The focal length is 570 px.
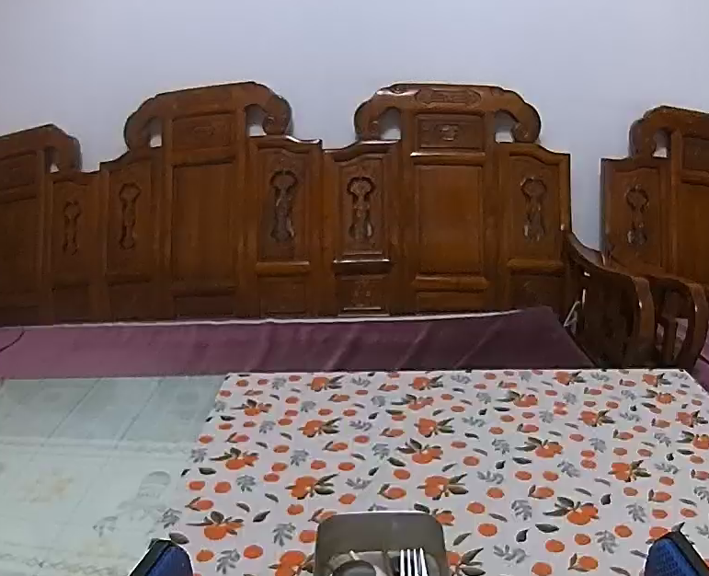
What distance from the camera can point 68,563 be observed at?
0.530 metres

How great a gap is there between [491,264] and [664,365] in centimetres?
60.3

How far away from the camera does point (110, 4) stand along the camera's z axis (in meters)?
1.553

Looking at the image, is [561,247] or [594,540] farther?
[561,247]

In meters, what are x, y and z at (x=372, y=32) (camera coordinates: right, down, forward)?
(0.035, -0.750, 1.538)

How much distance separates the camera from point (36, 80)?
1.627 meters

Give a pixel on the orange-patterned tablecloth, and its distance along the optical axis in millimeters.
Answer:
(514, 494), 624 millimeters

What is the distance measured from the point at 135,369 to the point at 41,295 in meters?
0.663

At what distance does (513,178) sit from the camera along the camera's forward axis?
1.557m

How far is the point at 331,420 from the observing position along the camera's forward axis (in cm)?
81.2

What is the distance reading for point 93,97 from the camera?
1635 mm

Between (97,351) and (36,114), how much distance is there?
90.3cm

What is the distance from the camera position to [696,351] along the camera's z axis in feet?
3.268

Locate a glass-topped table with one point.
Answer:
[36, 485]

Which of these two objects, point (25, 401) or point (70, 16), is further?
point (70, 16)

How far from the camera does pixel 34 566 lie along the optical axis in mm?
521

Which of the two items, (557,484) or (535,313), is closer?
(557,484)

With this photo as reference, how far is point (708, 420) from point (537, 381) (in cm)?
30.1

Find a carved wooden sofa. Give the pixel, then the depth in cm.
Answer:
(257,273), 161.5 cm

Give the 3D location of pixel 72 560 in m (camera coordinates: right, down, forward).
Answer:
(-0.334, 0.292, 0.535)
